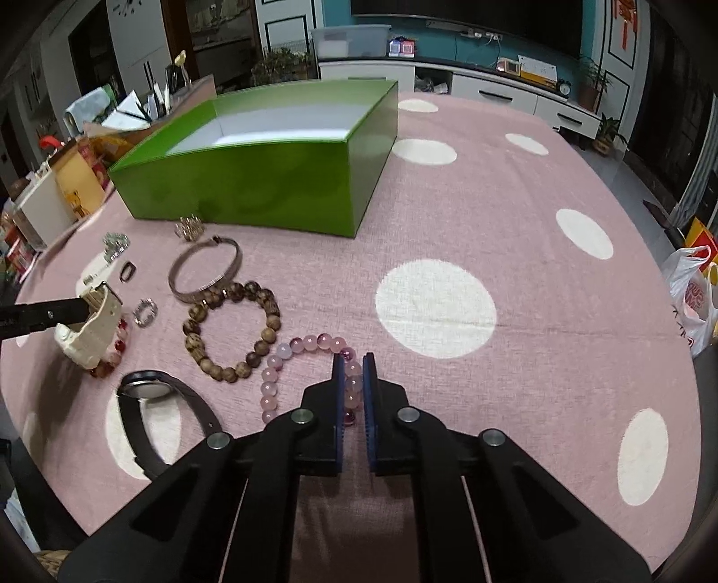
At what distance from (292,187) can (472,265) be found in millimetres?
129

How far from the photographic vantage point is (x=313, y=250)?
0.617 feet

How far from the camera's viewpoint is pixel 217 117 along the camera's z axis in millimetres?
322

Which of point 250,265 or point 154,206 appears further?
point 154,206

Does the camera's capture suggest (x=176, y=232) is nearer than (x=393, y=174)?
Yes

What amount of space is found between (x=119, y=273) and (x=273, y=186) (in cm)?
18.2

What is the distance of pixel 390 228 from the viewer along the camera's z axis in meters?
0.197

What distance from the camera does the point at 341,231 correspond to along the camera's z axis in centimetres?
18.8

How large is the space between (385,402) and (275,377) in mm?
71

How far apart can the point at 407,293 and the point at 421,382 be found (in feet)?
0.181

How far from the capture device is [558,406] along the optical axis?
11.1cm

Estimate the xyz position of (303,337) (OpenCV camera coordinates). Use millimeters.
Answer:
(-29, 26, 149)

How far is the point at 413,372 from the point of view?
0.438ft

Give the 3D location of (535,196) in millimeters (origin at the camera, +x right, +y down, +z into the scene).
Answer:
(181, -96, 223)

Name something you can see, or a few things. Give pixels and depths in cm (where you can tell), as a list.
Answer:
- silver bangle [207, 271]
- desk [494, 215]: 20.4 cm
- brown wooden bead bracelet [234, 332]
- black wristwatch [148, 390]: 11.2 cm
- pale pink bead bracelet [285, 355]
- open green cardboard box [269, 180]: 16.5 cm

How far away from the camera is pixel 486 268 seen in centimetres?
17.1

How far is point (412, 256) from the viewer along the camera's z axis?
0.180 m

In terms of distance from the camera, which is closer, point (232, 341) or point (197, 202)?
point (232, 341)
